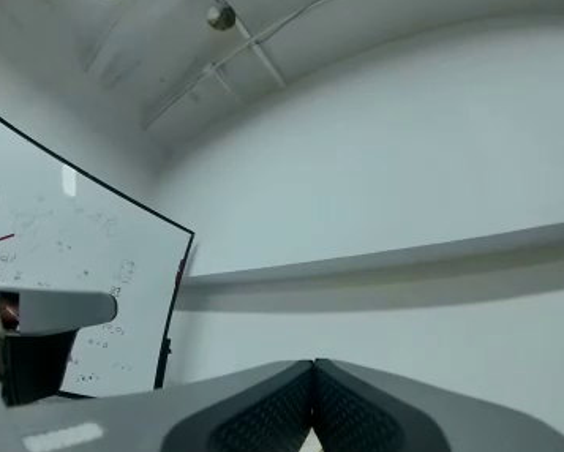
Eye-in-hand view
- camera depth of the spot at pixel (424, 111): 85 centimeters
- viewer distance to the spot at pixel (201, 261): 120 centimeters
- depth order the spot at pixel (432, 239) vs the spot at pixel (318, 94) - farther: The spot at pixel (318, 94)
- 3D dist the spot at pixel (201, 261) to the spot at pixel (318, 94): 123 centimeters
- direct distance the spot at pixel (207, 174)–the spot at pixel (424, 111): 143 centimeters
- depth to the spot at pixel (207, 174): 171 centimeters
